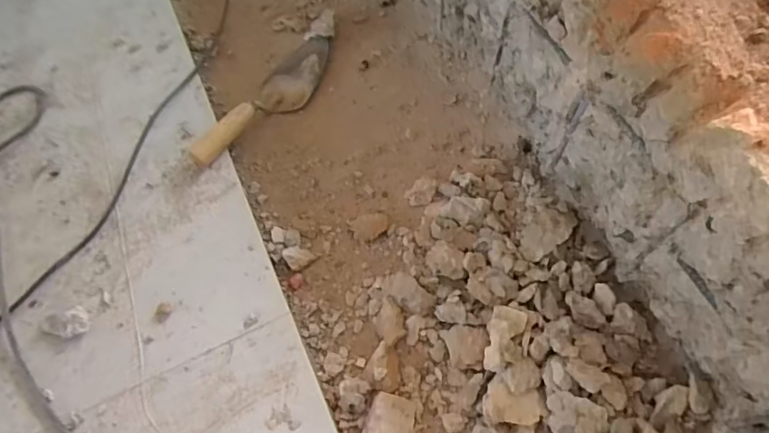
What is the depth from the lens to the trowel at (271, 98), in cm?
83.5
